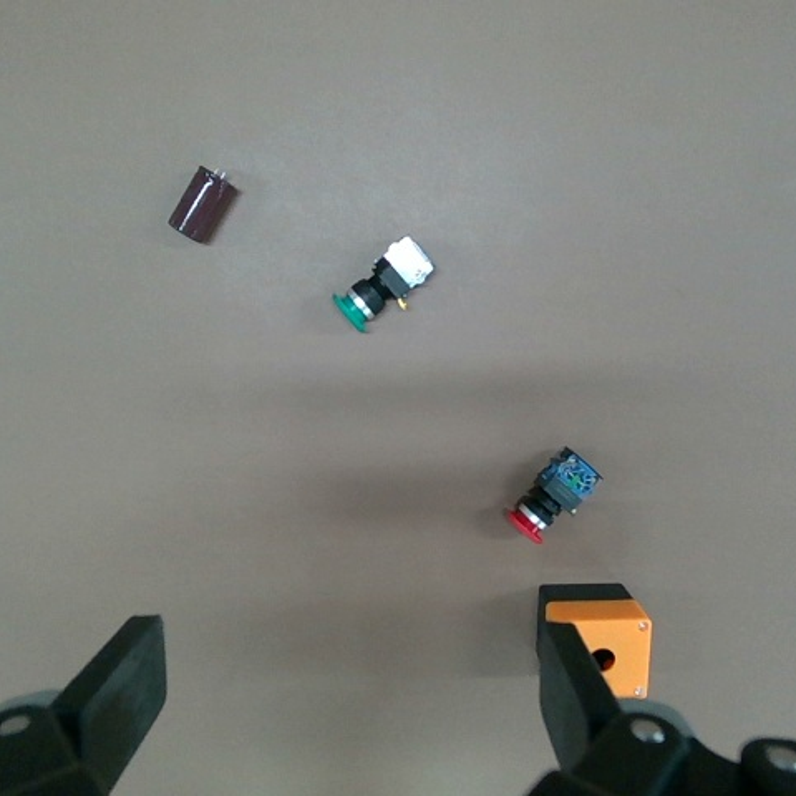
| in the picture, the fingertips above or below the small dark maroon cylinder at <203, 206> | below |
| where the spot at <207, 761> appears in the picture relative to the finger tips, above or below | below |
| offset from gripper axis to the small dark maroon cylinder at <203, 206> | left: 13.5 centimeters, up: 16.8 centimeters |
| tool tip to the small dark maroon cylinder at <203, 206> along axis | 34.1 centimeters |
